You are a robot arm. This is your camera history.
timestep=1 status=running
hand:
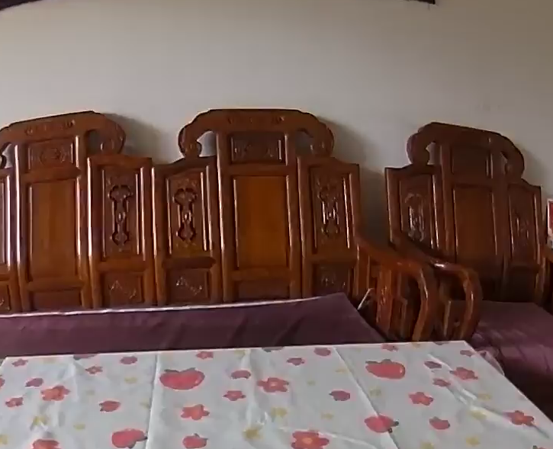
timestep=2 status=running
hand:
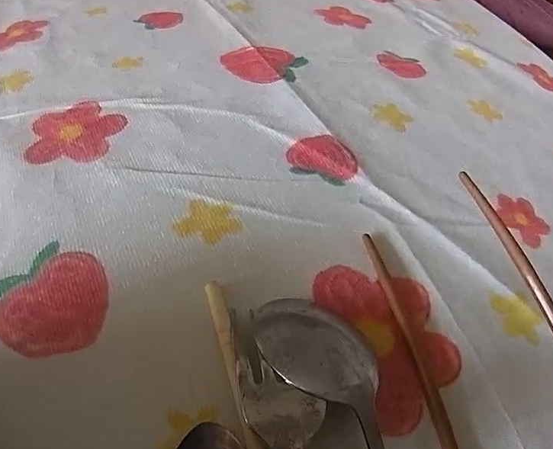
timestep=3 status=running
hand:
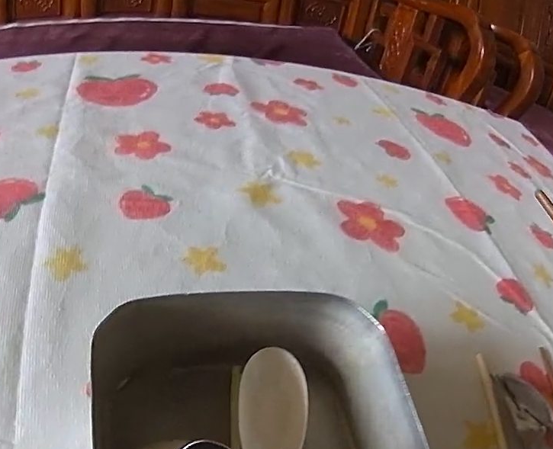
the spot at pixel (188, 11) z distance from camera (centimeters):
109
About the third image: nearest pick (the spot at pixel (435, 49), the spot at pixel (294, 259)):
spot at pixel (294, 259)
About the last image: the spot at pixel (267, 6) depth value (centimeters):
113
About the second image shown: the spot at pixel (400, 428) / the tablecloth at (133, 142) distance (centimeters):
18
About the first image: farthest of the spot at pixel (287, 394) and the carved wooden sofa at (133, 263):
carved wooden sofa at (133, 263)
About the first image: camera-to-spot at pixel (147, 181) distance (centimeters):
153
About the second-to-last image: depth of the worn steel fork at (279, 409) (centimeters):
13
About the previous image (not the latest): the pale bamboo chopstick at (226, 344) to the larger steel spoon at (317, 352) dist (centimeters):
3
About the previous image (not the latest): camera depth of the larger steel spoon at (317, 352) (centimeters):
15
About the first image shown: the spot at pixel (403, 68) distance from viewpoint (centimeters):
167
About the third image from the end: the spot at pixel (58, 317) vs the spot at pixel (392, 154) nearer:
spot at pixel (58, 317)
